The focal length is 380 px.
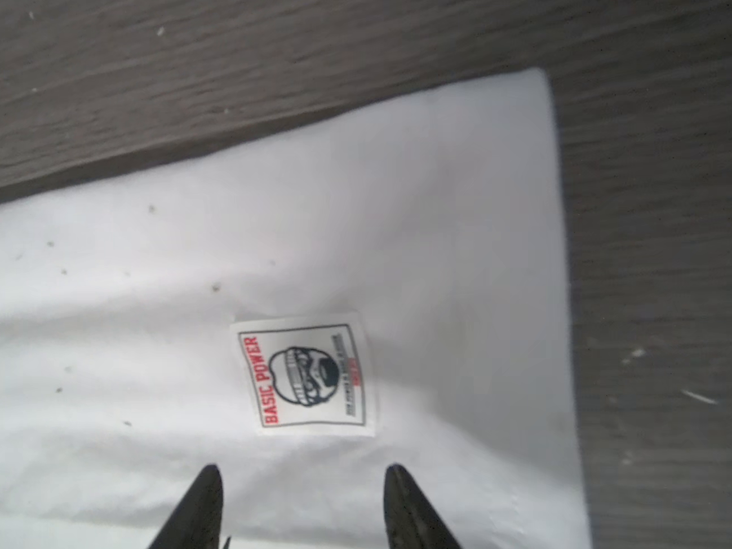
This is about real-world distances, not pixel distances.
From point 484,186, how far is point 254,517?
132 mm

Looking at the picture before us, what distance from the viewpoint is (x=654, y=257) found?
0.11 meters

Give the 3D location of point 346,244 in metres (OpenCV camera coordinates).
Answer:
(-0.007, -0.008, 0.114)

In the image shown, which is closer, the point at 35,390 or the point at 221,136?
the point at 221,136

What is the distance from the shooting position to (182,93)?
111 mm

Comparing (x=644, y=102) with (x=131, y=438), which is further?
(x=131, y=438)

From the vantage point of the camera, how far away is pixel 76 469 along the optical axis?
0.14 meters

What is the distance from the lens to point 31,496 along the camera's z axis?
0.480 ft

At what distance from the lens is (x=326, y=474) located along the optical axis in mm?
130

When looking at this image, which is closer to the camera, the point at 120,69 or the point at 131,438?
the point at 120,69

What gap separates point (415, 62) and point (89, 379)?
15.1 cm

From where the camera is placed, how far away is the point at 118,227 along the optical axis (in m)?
0.12

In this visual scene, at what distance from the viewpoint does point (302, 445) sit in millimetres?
129

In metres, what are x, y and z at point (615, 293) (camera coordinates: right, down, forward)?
(0.064, 0.004, 0.110)

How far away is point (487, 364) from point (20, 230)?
168 mm

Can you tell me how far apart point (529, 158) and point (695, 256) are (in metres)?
0.04

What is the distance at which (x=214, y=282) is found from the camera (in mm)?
119

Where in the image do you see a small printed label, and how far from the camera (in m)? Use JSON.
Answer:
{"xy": [307, 376], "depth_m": 0.123}
